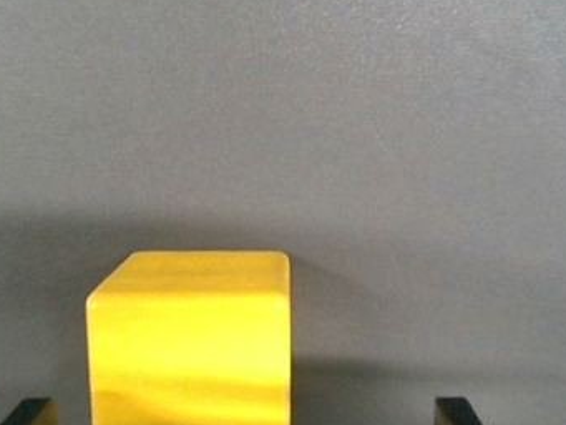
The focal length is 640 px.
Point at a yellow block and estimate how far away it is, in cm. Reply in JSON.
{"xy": [188, 327], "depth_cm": 14.7}
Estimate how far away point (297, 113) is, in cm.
20.1
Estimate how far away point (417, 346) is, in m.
0.210
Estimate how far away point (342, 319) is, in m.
0.208
